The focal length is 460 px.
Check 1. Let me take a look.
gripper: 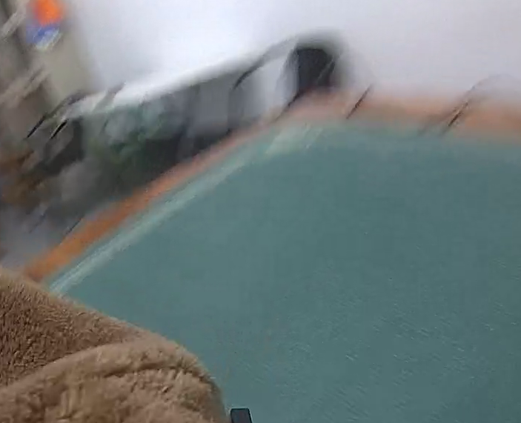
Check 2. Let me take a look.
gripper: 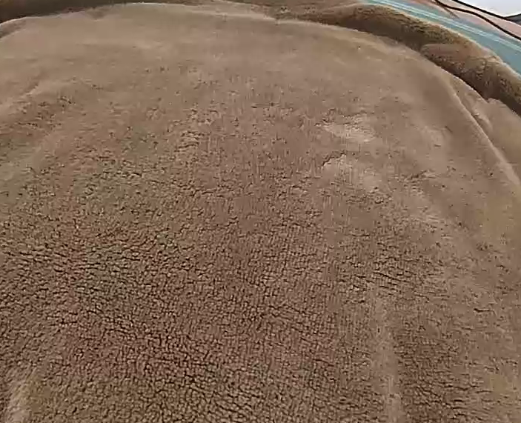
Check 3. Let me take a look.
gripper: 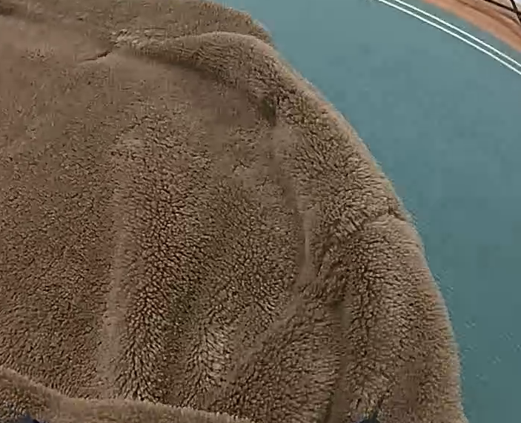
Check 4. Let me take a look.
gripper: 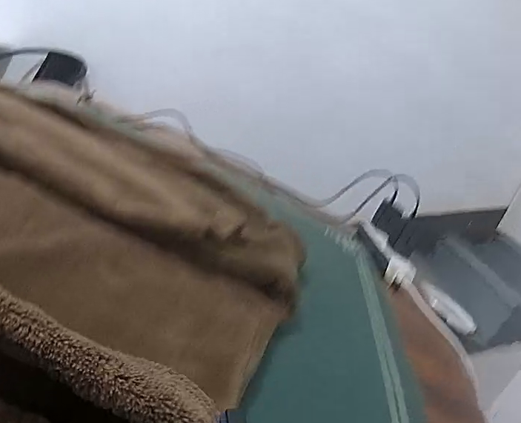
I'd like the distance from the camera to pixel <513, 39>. Pixel <513, 39> sits 2.11 meters from the camera.
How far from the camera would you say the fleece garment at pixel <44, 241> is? The scene depth at the fleece garment at pixel <44, 241> is 0.29 meters.
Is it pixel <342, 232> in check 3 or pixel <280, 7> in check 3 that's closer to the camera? In the comparison between pixel <342, 232> in check 3 and pixel <280, 7> in check 3, the closer to the camera is pixel <342, 232> in check 3.
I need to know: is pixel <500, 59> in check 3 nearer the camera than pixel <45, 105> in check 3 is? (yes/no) no
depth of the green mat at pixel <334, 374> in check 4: The range from the camera to the green mat at pixel <334, 374> in check 4 is 0.35 meters.
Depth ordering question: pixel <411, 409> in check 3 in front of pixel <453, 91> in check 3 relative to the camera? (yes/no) yes
